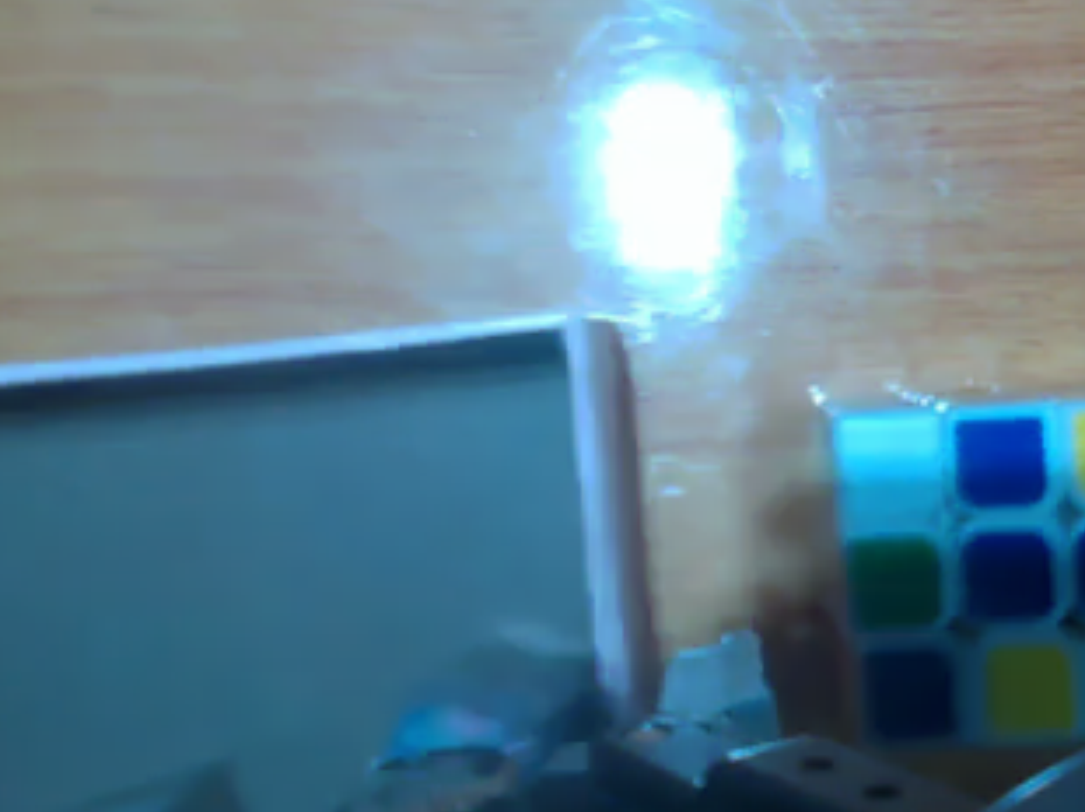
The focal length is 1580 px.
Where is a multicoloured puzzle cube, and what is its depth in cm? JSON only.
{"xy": [1013, 498], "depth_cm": 25.6}
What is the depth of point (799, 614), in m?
0.313
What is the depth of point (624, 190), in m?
0.312
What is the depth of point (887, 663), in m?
0.256
